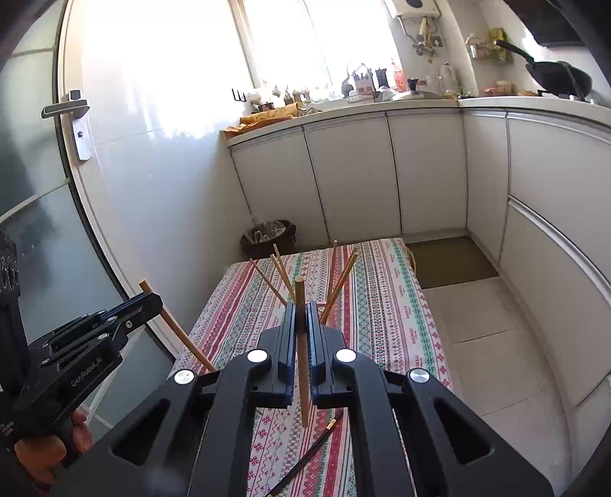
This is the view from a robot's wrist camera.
Question: Find out if the table at <397, 306> is farther than 20 cm from the camera
True or false?
Answer: True

Question: Which has the larger distance to the camera, the mat at <451, 260> or the black chopstick at <309, 453>?
Answer: The mat

Question: Report the point-to-point distance between the mat at <451, 260> and the table at <397, 306>. (in cm)
Answer: Around 75.4 cm

Question: Estimate how far from the lens the spot at pixel <277, 307> is. (in cm)
Answer: Around 60.3 cm

Question: Need depth of the spot at pixel <273, 192> from the camera. (in cm)
Answer: Around 121.3 cm

Question: Which sits further from the lens, the spot at pixel <264, 169> or the spot at pixel <269, 419>?
Answer: The spot at pixel <264, 169>

Question: Of the two, the spot at pixel <138, 244> and the spot at pixel <461, 112>, which is closest to the camera?
Answer: The spot at pixel <138, 244>

Question: How far is it from the black chopstick at <309, 453> over to the spot at pixel <269, 419>, in cm?
Answer: Around 10.0 cm

